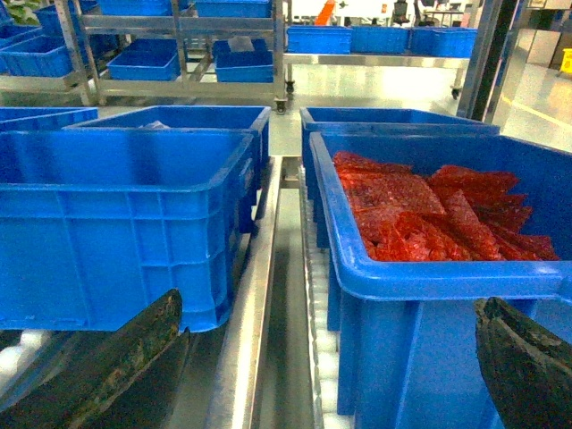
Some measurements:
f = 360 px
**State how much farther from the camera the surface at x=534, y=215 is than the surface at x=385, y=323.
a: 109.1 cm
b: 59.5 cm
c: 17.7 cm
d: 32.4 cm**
d

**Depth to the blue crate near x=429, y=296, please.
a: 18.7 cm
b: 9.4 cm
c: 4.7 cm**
a

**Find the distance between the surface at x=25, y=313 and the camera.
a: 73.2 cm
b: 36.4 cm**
b

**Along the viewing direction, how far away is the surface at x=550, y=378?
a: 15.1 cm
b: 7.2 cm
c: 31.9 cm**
b

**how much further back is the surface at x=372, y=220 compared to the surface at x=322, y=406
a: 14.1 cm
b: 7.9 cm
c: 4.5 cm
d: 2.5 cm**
a

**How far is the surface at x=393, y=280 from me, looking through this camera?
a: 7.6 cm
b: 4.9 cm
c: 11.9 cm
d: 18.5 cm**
d

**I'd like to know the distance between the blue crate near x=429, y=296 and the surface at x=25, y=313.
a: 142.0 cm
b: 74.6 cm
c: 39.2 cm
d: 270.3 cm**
c

